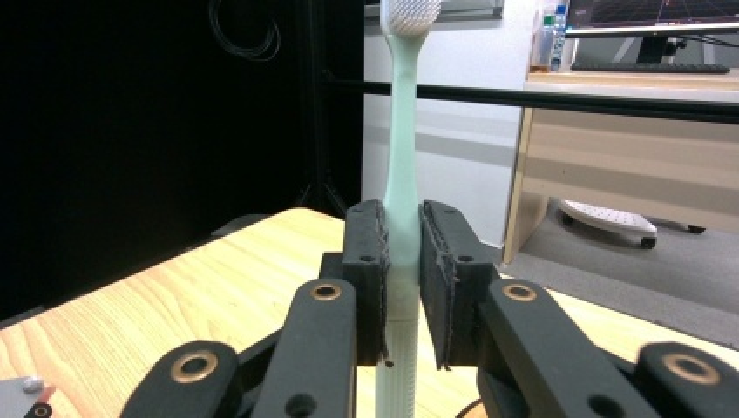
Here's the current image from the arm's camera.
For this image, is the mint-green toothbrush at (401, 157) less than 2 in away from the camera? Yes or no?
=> no
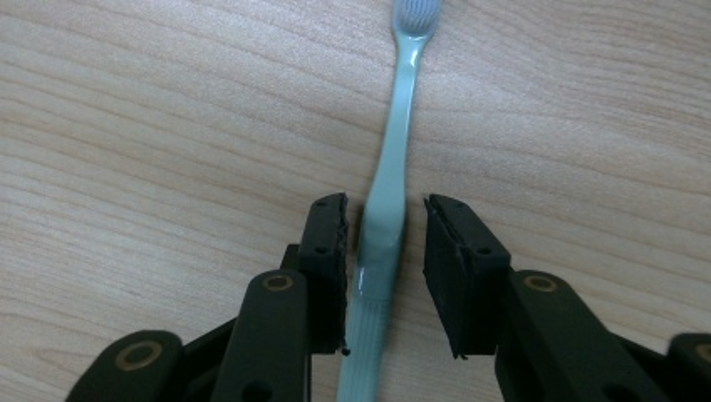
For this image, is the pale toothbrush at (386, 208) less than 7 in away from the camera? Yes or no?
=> yes
